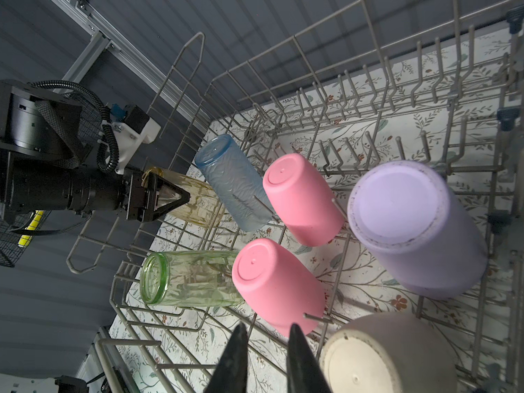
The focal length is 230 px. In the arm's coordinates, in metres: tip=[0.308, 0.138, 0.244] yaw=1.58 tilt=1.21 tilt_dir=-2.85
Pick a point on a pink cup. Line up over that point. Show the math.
Pink cup: at (277, 287)
Where the gripper would land: (343, 355)
Offset right in the picture ≈ -0.064 m
Offset up in the picture ≈ 0.061 m
Picture right, in the arm's axes = (cos(yaw), sin(yaw)) = (cos(1.58), sin(1.58)) = (-0.009, 1.000)
Picture up, in the arm's axes = (-sin(yaw), cos(yaw)) = (-1.000, -0.009)
Move = offset right × picture right + offset up × picture up = -0.064 × (-0.009, 1.000) + 0.061 × (-1.000, -0.009) = (-0.060, -0.065) m
Goal = tip + move = (0.308, 0.138) + (-0.060, -0.065) = (0.248, 0.073) m
Length of the move = √((-0.060)² + (-0.065)²) = 0.088 m
Lined up before moving (within 0.02 m)? 0.088 ≥ 0.02, so no
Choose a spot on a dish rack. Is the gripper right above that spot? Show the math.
Dish rack: at (446, 88)
Where the gripper would land: (343, 355)
Offset right in the picture ≈ 0.176 m
Offset up in the picture ≈ 0.309 m
Picture right, in the arm's axes = (cos(yaw), sin(yaw)) = (cos(1.58), sin(1.58)) = (-0.009, 1.000)
Picture up, in the arm's axes = (-sin(yaw), cos(yaw)) = (-1.000, -0.009)
Move = offset right × picture right + offset up × picture up = 0.176 × (-0.009, 1.000) + 0.309 × (-1.000, -0.009) = (-0.311, 0.173) m
Goal = tip + move = (0.308, 0.138) + (-0.311, 0.173) = (-0.003, 0.311) m
Length of the move = √((-0.311)² + 0.173²) = 0.356 m
Lined up (within 0.02 m)? 0.356 ≥ 0.02, so no
